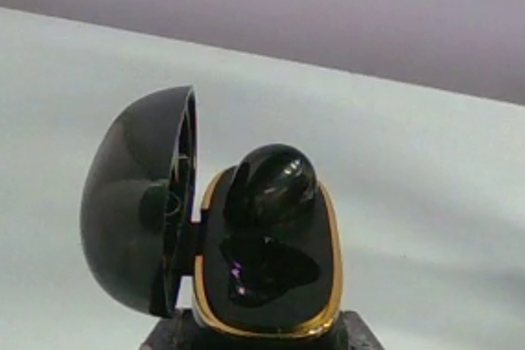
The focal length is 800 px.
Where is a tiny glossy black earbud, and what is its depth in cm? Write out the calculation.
Position in the image: (271, 192)
Edge pixels: (231, 186), (315, 186)
Size in pixels = 315 - 231 = 84 px
Actual size: about 1.3 cm
Depth = focal length * actual size / size in pixels = 800 * 1.3 / 84 = 12.4 cm
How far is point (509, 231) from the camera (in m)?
0.633
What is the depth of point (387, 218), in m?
0.628
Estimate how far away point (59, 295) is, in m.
0.537
